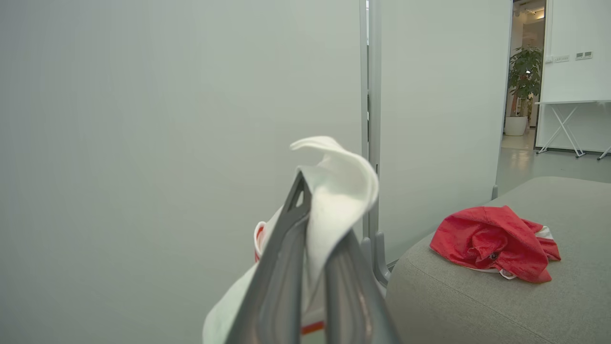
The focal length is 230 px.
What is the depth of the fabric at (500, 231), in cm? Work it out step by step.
Actual size ≈ 12.5 cm
Endpoints: (491, 267), (507, 206)
Size in the image = √((507 − 491)² + (267 − 206)²) = 63 px
Distance from the camera = focal length × actual size ÷ size in the image = 230 × 12.5 ÷ 63 = 45.6 cm
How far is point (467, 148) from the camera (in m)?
1.082
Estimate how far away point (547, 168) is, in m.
2.569
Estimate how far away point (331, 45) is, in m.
0.627
